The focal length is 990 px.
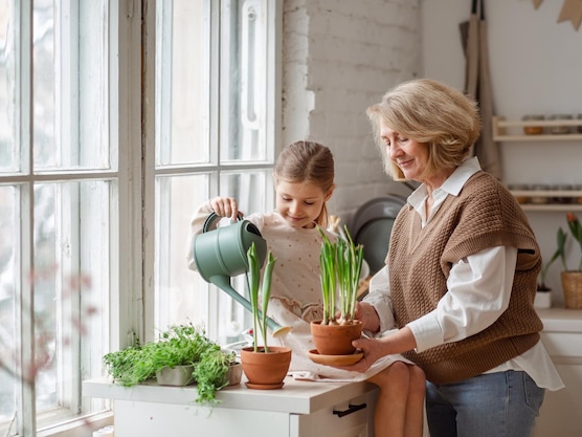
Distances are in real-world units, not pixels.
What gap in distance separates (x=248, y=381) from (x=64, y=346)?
572 mm

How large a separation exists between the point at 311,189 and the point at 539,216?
2039 mm

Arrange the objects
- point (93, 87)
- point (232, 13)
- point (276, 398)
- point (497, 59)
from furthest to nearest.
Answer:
point (497, 59) → point (232, 13) → point (93, 87) → point (276, 398)

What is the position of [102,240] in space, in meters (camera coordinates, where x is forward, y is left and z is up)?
(2.77, 0.53, -0.06)

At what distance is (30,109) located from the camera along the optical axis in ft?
8.03

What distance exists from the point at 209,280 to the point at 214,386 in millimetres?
340

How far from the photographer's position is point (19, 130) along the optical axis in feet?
8.01

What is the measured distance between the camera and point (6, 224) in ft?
7.93

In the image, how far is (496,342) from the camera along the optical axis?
8.19 feet

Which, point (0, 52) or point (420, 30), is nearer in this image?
point (0, 52)

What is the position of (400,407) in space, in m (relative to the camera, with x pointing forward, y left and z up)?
(2.50, -0.27, -0.47)

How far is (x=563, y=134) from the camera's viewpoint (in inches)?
164

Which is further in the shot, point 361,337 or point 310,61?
point 310,61

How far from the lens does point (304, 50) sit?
3.63 metres

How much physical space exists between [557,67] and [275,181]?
207cm

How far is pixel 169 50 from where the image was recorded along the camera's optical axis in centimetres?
304

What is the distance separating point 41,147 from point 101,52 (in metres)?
0.36

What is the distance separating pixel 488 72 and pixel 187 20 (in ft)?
5.73

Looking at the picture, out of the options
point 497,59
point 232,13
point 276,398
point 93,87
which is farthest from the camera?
point 497,59

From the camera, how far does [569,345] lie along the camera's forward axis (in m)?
3.91

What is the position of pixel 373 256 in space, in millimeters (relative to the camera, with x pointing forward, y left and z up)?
(3833, -316, -145)

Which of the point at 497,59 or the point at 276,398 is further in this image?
the point at 497,59

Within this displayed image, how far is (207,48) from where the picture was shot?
3244 mm
